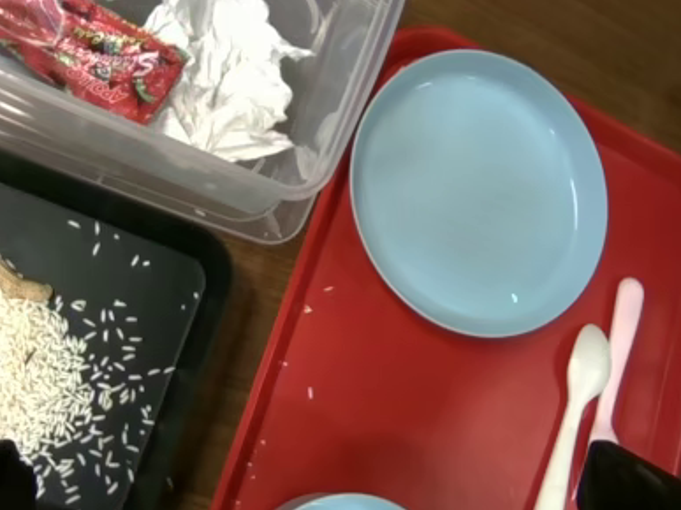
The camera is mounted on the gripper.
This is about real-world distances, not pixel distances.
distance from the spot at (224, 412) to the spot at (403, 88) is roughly 22.9 cm
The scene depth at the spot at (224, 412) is 31.5 cm.
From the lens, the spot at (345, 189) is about 35.6 cm away.
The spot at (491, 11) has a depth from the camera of 41.8 cm.
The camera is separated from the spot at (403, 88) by 37.1 cm.
